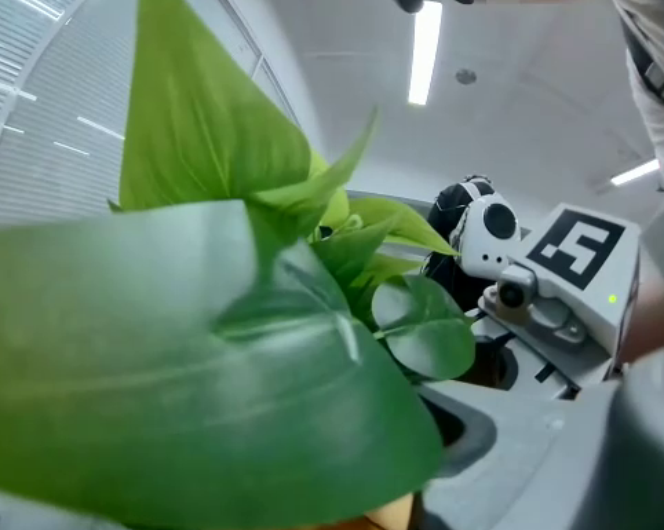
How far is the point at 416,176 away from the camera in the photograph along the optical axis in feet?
10.368

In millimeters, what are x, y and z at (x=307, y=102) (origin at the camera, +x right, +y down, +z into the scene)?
(-240, -2076, 2284)

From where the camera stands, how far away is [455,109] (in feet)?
7.813

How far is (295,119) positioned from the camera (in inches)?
80.53

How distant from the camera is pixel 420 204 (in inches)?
125.82

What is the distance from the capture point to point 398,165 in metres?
3.196

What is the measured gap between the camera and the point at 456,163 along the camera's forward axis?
118.70 inches

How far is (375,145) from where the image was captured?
3.226 m

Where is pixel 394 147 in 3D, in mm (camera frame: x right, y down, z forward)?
(1057, -1903, 3178)

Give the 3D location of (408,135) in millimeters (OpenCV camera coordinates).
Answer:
(1287, -2098, 3091)

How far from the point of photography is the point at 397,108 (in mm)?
2633

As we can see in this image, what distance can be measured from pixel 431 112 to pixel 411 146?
0.650m

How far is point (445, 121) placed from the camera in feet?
8.730
